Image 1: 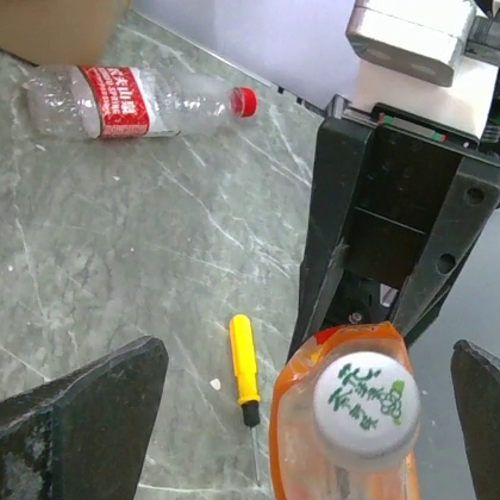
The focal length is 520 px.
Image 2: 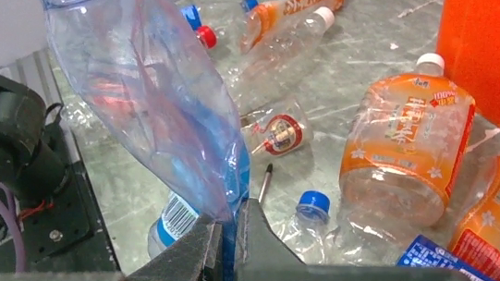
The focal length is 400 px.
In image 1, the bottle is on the left.
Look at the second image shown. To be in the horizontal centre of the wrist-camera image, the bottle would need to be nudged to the left.
